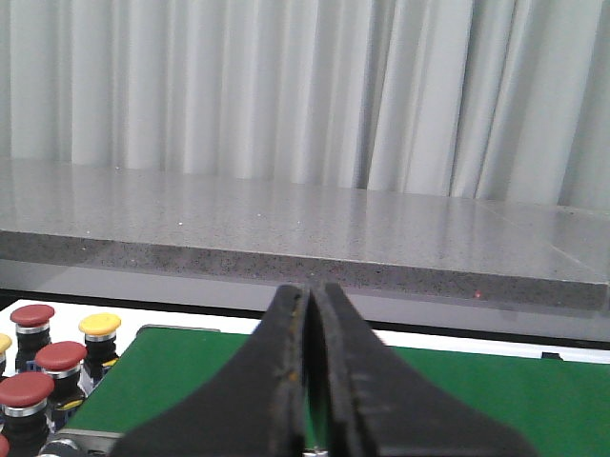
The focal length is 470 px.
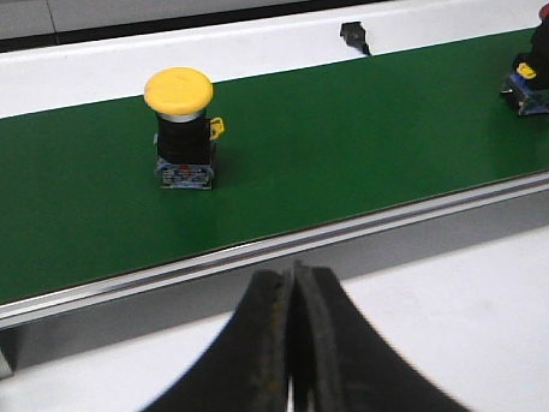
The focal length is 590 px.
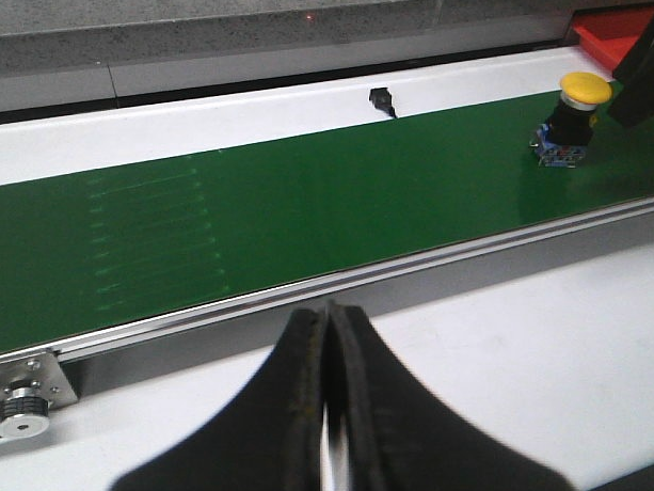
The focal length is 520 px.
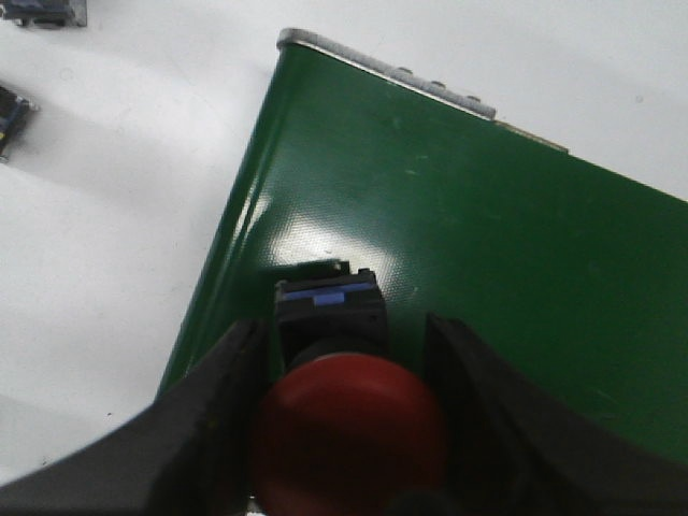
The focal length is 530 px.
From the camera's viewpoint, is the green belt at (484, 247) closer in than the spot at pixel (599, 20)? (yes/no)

yes

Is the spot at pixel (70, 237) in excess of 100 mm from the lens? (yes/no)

yes

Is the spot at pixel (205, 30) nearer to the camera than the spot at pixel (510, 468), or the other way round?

the spot at pixel (510, 468)

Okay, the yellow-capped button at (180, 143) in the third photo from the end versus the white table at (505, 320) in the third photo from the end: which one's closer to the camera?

the yellow-capped button

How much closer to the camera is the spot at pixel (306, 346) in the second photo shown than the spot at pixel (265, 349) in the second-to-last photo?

294 mm

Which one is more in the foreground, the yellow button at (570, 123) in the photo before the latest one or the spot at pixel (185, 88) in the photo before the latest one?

the yellow button at (570, 123) in the photo before the latest one

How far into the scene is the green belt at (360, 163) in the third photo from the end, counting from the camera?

around 392 mm

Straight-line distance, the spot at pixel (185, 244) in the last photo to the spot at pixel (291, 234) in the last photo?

around 83 mm

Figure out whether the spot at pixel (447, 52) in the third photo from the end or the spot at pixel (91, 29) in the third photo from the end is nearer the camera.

the spot at pixel (447, 52) in the third photo from the end

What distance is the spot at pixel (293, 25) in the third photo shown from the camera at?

around 558 mm

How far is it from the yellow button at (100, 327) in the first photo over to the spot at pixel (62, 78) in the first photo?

around 894 mm

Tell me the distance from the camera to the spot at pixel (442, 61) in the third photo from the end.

around 465 mm

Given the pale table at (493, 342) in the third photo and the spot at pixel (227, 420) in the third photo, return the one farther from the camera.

the pale table at (493, 342) in the third photo

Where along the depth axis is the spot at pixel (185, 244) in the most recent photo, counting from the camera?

around 244 mm

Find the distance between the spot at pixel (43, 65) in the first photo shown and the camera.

around 1117 mm

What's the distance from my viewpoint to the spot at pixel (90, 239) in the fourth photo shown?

around 237 mm

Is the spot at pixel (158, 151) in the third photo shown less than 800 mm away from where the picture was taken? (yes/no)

yes

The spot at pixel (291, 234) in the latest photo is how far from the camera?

around 183 mm

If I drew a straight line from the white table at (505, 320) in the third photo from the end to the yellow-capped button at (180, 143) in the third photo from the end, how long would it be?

around 245 mm

